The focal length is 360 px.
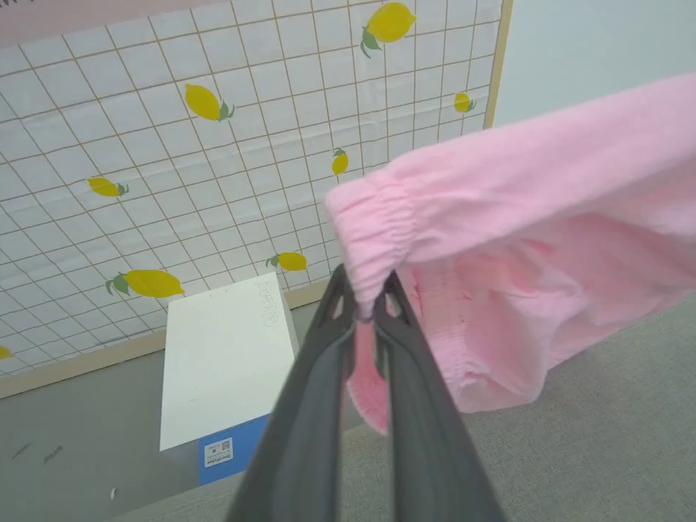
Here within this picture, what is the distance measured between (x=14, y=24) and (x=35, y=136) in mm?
134

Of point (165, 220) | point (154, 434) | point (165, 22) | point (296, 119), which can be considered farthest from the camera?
point (154, 434)

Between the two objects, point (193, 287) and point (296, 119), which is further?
point (193, 287)

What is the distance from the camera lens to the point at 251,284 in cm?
73.1

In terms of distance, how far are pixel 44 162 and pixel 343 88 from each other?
0.43 meters

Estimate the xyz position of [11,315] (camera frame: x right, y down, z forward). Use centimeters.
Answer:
(-60.1, 9.9, 61.5)

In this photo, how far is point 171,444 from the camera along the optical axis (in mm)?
527

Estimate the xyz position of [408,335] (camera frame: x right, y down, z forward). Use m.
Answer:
(0.013, 0.016, 0.079)

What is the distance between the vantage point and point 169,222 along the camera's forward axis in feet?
1.94

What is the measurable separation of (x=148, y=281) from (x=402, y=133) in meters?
0.54

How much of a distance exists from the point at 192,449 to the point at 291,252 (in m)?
0.38

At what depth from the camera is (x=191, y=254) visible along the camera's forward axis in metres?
0.65

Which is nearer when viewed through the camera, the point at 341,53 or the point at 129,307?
the point at 341,53

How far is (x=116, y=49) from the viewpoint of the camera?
40.8 centimetres

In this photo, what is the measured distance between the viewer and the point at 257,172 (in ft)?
1.91

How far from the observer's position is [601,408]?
300mm

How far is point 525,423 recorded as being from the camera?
0.30 m
